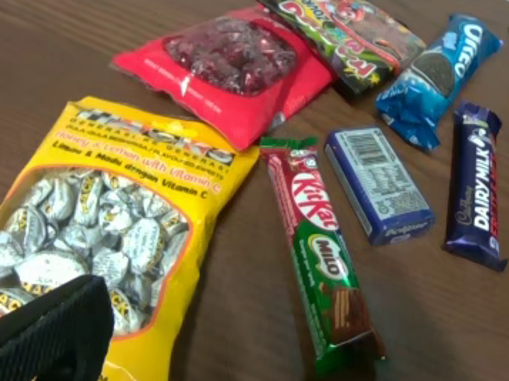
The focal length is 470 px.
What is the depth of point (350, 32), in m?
0.390
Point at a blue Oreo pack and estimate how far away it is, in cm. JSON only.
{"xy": [419, 96], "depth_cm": 31.9}
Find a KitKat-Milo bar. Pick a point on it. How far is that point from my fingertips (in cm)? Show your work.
Where the fingertips would meet: at (315, 301), depth ≈ 9.5 cm
KitKat-Milo bar: at (342, 334), depth ≈ 21.4 cm
Ahead = object depth − fingertip depth = 21.4 − 9.5 = 11.9 cm
Right of the fingertips ≈ 1.2 cm
Down from the fingertips ≈ 5.7 cm
Straight-line distance = √(ahead² + right² + down²) = √(11.9² + 1.2² + 5.7²) = 13.2 cm
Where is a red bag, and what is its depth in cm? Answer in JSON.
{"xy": [235, 66], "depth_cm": 30.6}
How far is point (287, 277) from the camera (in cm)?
24.6
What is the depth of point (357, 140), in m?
0.300
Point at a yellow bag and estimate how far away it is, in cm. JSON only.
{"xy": [131, 156], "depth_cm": 24.2}
